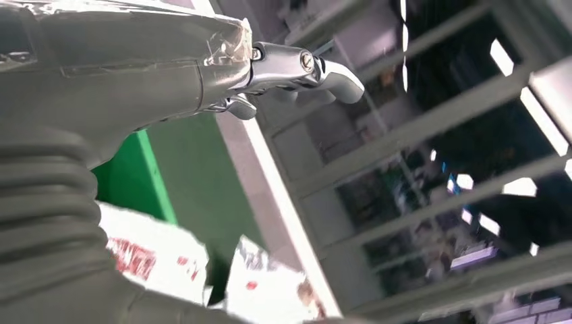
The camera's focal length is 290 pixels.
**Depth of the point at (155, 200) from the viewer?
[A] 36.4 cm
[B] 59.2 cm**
A

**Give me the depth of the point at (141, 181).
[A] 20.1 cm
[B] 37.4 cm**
B

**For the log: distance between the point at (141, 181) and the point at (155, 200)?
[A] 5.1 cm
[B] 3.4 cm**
B

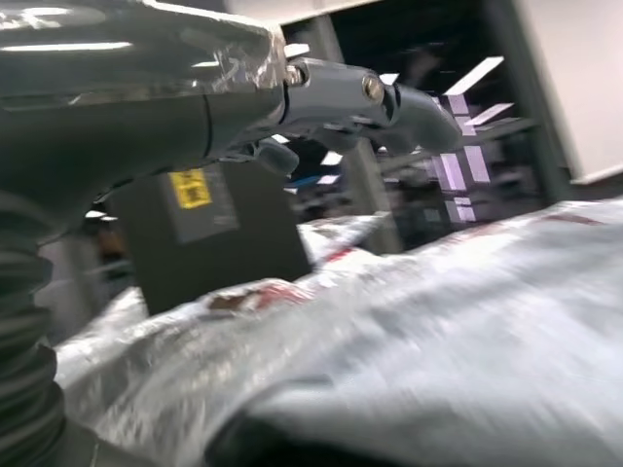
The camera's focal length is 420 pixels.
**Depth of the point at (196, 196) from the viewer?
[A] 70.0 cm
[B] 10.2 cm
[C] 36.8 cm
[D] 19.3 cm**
C

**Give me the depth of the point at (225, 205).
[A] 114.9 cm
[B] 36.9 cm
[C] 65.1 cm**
B

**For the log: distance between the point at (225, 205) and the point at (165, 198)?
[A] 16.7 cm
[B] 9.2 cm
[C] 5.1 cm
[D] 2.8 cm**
C

